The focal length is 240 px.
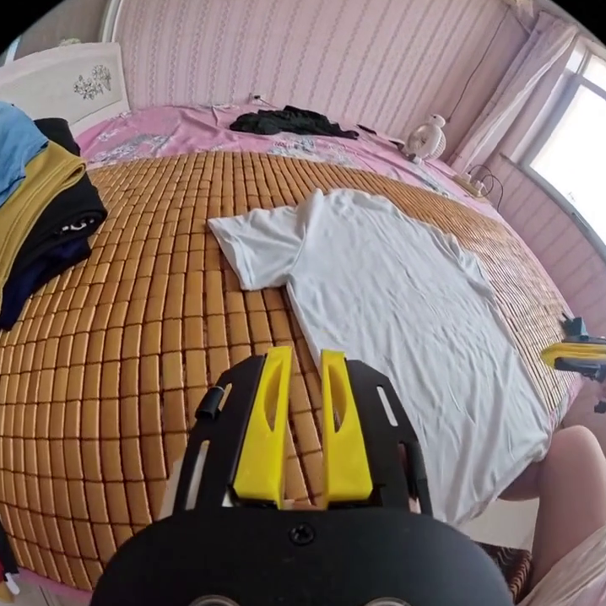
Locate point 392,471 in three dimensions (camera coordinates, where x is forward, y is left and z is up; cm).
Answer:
(5.6, -2.7, -4.9)

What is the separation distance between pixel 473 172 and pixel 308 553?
2.636 m

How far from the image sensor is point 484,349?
14.51 inches

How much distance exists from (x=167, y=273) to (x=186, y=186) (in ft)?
0.924

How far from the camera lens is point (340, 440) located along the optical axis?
0.068 metres

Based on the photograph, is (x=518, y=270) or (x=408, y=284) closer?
(x=408, y=284)

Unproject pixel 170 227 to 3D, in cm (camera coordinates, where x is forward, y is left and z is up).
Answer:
(37.5, 22.9, 13.9)

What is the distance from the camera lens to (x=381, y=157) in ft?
3.321

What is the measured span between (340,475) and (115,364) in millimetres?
279

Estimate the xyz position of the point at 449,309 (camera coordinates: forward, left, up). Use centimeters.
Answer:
(40.8, -28.0, -0.3)

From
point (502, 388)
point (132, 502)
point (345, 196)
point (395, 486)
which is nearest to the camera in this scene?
point (395, 486)

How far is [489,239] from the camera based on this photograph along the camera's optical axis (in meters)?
0.803

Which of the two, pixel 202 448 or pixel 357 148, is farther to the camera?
pixel 357 148

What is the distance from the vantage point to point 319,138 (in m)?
0.975

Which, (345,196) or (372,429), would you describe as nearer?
(372,429)

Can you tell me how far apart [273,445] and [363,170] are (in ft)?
3.017

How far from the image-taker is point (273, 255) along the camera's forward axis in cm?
37.0

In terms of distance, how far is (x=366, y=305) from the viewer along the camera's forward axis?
35.2 cm

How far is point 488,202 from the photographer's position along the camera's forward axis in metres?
1.316

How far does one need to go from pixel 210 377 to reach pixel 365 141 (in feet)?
4.788

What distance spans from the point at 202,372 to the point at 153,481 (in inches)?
4.91

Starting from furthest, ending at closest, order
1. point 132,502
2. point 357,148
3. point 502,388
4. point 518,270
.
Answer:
1. point 357,148
2. point 518,270
3. point 502,388
4. point 132,502

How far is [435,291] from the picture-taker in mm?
431
